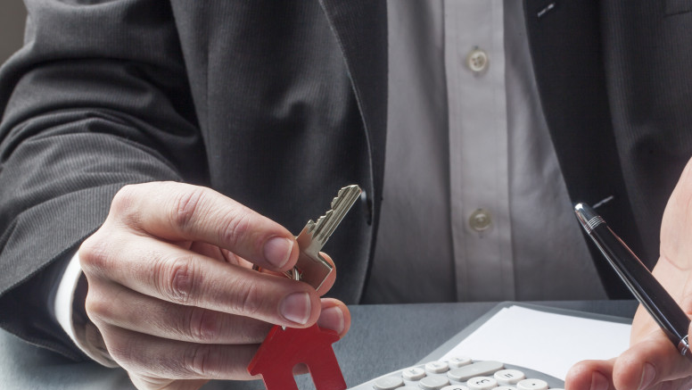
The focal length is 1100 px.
Give the 3D distance separating the point at (568,4) and the red house keychain at (308,338). Give it in inches. Digits only.

15.9

The point at (671,253) nearer to the lens than the fountain pen? True or false?

False.

Which is more close to camera, the silver key at (319,237) or the point at (568,4)?

silver key at (319,237)

how far is it the silver key at (319,237) to the fountain pen at (656,303)
Give it in inches. Digits only.

6.3

i need the depth for the red house keychain at (308,338)
Give it in inches. Digits only.

20.7

